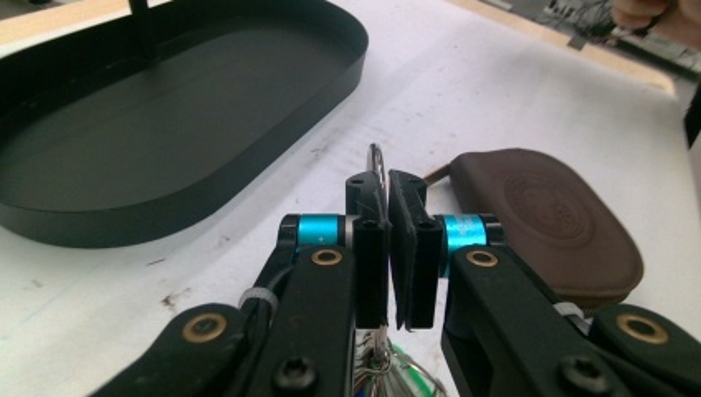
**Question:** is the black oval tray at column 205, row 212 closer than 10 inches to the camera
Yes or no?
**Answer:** Yes.

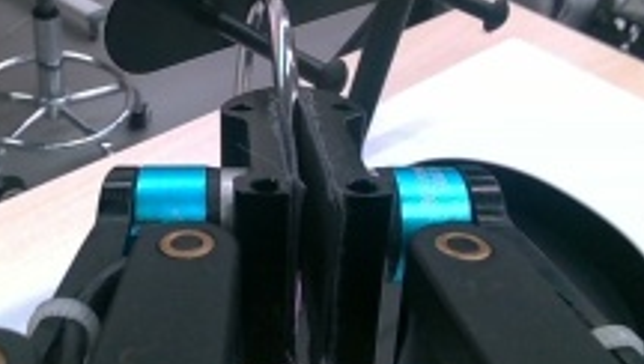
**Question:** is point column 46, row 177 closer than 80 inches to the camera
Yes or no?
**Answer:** Yes.

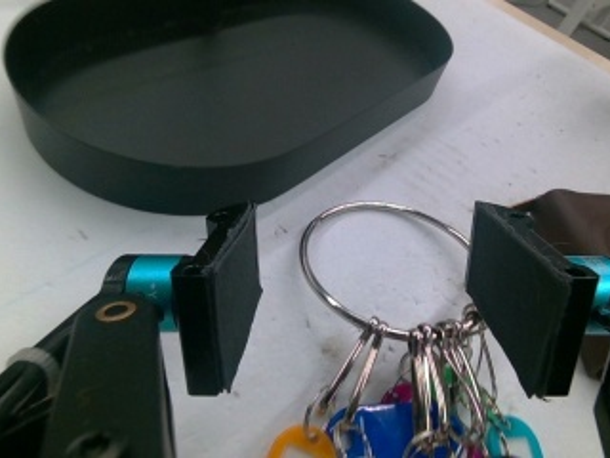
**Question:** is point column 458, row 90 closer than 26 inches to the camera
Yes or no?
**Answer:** Yes.

